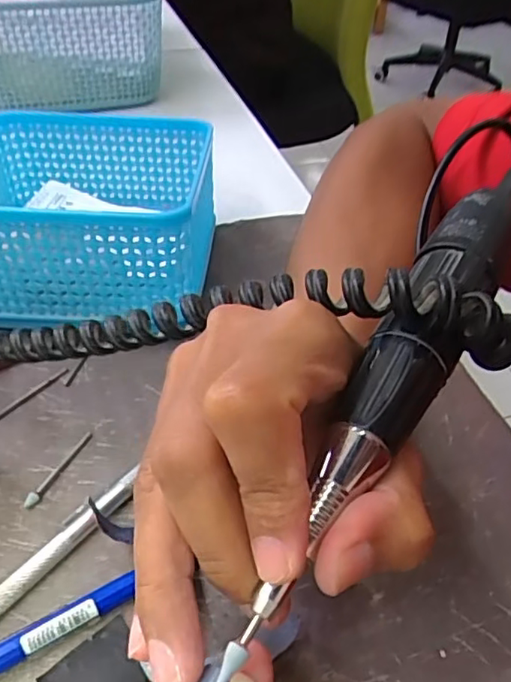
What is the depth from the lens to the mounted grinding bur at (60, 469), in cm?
25.3
